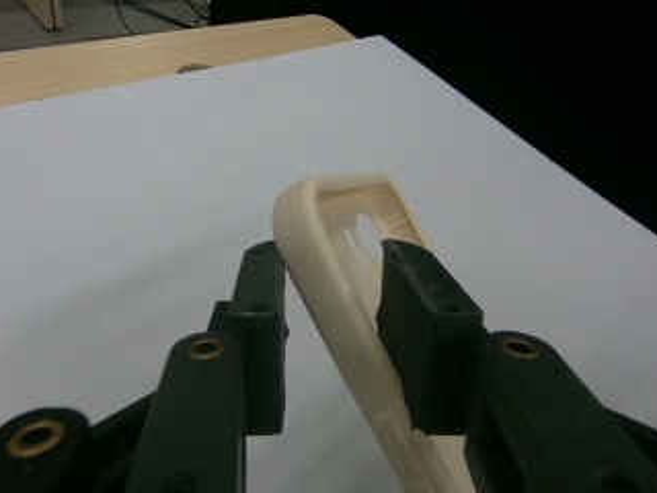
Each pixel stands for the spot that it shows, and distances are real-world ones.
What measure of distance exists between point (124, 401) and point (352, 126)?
297 mm

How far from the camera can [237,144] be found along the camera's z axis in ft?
1.118

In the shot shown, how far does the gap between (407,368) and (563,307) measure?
0.300 metres

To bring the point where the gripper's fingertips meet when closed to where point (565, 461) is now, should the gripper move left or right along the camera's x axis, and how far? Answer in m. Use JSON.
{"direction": "right", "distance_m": 0.025}

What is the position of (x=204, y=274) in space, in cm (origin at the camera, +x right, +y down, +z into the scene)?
(-7.3, 1.6, 25.8)

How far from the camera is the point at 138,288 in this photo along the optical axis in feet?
0.782

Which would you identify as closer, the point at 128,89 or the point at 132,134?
the point at 132,134

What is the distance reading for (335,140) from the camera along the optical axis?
1.261 feet

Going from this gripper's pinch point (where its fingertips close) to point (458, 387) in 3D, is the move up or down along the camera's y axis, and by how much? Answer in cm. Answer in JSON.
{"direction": "down", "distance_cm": 1.8}

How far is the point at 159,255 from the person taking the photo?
0.839ft

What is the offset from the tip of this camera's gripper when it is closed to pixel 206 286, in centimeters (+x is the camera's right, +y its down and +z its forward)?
(-7.2, 1.5, 14.0)

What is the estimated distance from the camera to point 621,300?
369 millimetres

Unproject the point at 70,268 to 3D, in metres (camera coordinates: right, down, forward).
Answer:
(-0.140, 0.012, 0.232)

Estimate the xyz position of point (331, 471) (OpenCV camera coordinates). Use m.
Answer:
(0.001, 0.108, 0.213)

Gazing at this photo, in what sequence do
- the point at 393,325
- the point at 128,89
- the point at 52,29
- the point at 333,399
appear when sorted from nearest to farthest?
the point at 393,325
the point at 333,399
the point at 128,89
the point at 52,29

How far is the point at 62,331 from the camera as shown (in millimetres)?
209

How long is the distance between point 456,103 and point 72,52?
0.384 m

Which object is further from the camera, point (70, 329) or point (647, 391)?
point (647, 391)

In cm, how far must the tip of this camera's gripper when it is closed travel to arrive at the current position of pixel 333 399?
14.3

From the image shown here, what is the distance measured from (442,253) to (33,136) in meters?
0.295

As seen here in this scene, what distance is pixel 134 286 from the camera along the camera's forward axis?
23.8cm

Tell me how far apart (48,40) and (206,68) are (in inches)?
54.46

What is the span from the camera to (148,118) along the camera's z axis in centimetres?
32.8

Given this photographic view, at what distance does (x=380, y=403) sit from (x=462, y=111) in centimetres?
44.7

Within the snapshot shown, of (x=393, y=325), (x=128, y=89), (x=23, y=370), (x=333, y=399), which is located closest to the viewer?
(x=393, y=325)

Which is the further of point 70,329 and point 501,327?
point 501,327

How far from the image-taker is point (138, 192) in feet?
0.921
